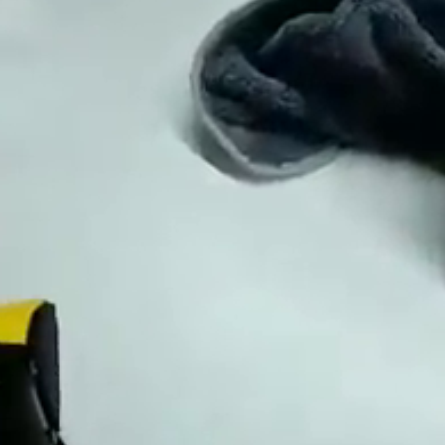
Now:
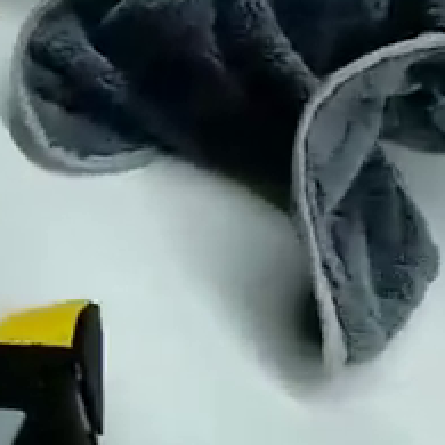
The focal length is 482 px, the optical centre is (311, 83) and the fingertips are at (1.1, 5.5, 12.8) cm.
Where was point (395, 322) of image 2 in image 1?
out of view
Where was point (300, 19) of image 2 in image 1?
[434, 19]
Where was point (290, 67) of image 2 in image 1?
[441, 60]
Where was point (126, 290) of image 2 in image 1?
[339, 263]
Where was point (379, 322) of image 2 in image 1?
out of view
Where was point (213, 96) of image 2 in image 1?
[378, 96]
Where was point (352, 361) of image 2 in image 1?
out of view
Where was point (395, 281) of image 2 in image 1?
out of view
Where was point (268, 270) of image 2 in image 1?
out of view
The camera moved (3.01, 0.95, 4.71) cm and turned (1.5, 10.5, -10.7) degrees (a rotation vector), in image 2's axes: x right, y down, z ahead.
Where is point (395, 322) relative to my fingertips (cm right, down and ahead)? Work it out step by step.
Match in image 1: out of view, so can't triangulate
Depth by eye ≈ 15.1 cm
Right of the camera ≈ 2.9 cm
Down from the camera ≈ 8.3 cm
Offset = (right, down, depth) − fingertips = (2.9, 8.3, 15.1) − (1.1, 5.5, 12.8) = (1.8, 2.8, 2.3) cm
If I closed now, would that point be between the fingertips? no
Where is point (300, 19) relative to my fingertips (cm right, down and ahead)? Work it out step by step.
Match in image 1: (434, 19)
Lens distortion: too large to triangulate
Depth by eye ≈ 21.7 cm
Right of the camera = (x − centre x) × depth / focal length = (300 − 311) × 21.7 / 482 = -0.5 cm
Down from the camera = (y − centre y) × depth / focal length = (19 − 83) × 21.7 / 482 = -2.9 cm
Offset = (right, down, depth) − fingertips = (-0.5, -2.9, 21.7) − (1.1, 5.5, 12.8) = (-1.6, -8.4, 8.9) cm
If I closed now, would that point be between the fingertips? no
